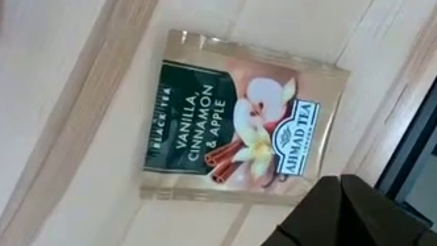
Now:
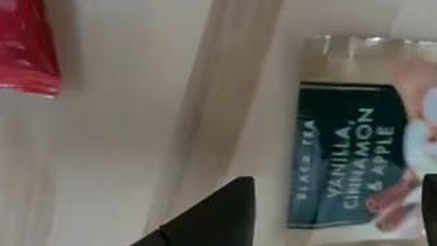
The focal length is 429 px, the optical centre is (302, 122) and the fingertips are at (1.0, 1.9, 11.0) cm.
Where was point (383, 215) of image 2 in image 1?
[217, 168]
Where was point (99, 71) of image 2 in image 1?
[16, 29]
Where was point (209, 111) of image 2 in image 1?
[95, 71]
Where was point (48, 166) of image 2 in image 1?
out of view
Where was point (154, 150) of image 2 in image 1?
[49, 94]
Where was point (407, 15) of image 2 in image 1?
[241, 27]
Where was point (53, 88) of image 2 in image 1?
out of view
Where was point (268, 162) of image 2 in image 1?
[134, 114]
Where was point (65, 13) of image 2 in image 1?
out of view
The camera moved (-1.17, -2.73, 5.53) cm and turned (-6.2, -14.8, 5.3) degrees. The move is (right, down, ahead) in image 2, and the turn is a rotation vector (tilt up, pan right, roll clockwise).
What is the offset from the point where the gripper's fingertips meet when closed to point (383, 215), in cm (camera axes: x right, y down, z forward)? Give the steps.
Same point in image 1: (217, 168)
Lens distortion: small
Corrected for the turn = (217, 168) rotated by (6.2, 14.8, -5.3) degrees = (331, 123)
Parallax in y = 123 - 215 = -92 px
Pixels from centre = 123 - 122 = 1 px
Depth = (focal length * move down - pixels from centre * move ahead) / parallax = (429 * (-2.73) - 1 * 5.53) / (-92) = (-1171.17 - 5.53) / (-92) = -1176.7 / (-92) = 12.8 cm
Right of the camera = (x - centre x) * depth / focal length = (383 - 302) * 12.8 / 429 = 2.4 cm
Down from the camera = (y - centre y) * depth / focal length = (215 - 122) * 12.8 / 429 = 2.8 cm
From the fingertips = (right, down, depth) - fingertips = (2.4, 2.8, 12.8) - (1.0, 1.9, 11.0) = (1.4, 0.9, 1.8) cm
Would the fingertips close on that exact spot? maybe
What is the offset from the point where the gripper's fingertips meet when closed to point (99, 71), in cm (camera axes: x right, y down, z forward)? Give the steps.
Same point in image 1: (16, 29)
Lens distortion: small
Corrected for the turn = (16, 29) rotated by (6.2, 14.8, -5.3) degrees = (142, 14)
Parallax in y = 14 - 71 = -57 px
Pixels from centre = 14 - 122 = -108 px
Depth = (focal length * move down - pixels from centre * move ahead) / parallax = (429 * (-2.73) - (-108) * 5.53) / (-57) = (-1171.17 - (-597.24)) / (-57) = -573.93 / (-57) = 10.1 cm
Right of the camera = (x - centre x) * depth / focal length = (99 - 302) * 10.1 / 429 = -4.8 cm
Down from the camera = (y - centre y) * depth / focal length = (71 - 122) * 10.1 / 429 = -1.2 cm
From the fingertips = (right, down, depth) - fingertips = (-4.8, -1.2, 10.1) - (1.0, 1.9, 11.0) = (-5.8, -3.1, -0.9) cm
Would the fingertips close on that exact spot? no
